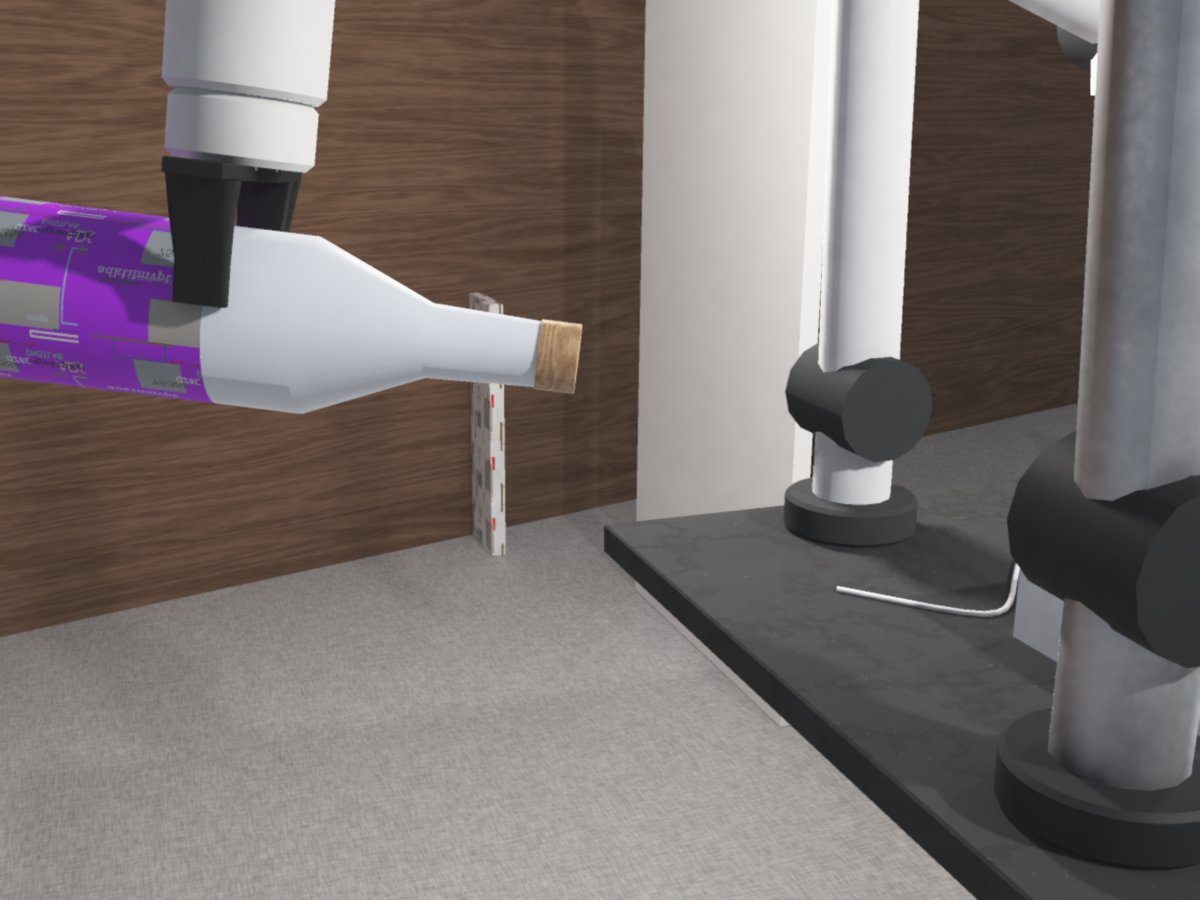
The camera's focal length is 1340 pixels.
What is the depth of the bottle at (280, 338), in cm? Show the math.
Real size ~ 7.3 cm
Edge pixels: (272, 409), (294, 234)
Size in the image = sqrt((294 - 272)**2 + (409 - 234)**2) = 176 px
Depth = focal length * real size / size in the image = 1340 * 7.3 / 176 = 55.6 cm
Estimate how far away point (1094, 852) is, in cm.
74.7
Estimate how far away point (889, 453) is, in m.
1.24
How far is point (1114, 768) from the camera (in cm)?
76.0
